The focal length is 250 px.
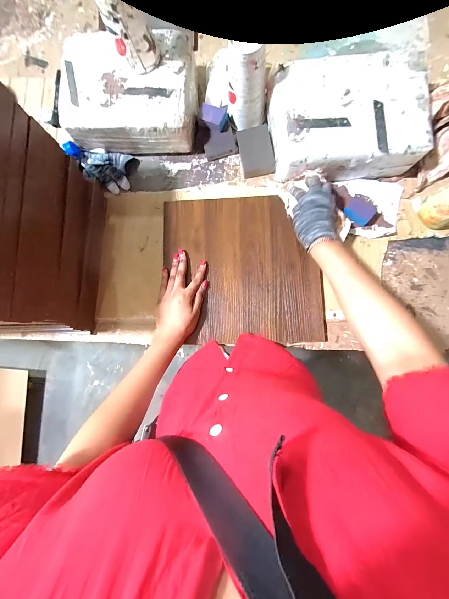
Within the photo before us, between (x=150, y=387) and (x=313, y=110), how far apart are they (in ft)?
1.921

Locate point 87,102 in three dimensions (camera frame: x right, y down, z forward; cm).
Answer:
(-28.0, -40.2, 50.0)

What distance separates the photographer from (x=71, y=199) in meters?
0.469

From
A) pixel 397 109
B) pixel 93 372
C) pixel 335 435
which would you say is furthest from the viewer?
pixel 93 372

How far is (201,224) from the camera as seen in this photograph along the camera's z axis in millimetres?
546

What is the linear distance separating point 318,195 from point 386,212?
0.180 m

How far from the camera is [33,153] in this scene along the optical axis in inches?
15.27

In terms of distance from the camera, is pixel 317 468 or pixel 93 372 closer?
pixel 317 468

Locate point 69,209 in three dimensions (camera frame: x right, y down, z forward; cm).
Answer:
(-29.3, -17.0, 46.5)

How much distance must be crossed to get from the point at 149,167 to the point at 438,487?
27.35 inches

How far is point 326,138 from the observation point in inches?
17.96

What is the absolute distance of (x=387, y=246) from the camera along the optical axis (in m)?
0.526

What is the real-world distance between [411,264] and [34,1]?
1.117 m

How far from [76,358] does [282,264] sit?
4.844 feet

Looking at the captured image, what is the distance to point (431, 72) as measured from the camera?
1.813 feet

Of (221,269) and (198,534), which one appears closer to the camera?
(198,534)

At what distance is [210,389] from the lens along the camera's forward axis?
0.361 meters

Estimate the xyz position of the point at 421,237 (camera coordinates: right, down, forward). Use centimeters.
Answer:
(41.9, -13.1, 52.2)

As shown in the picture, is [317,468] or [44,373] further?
[44,373]

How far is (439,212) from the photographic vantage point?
0.466m

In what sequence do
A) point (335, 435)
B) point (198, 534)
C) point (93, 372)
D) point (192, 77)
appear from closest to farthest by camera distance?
point (198, 534), point (335, 435), point (192, 77), point (93, 372)

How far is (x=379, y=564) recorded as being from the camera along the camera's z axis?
0.437ft

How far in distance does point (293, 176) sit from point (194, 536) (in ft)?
1.881
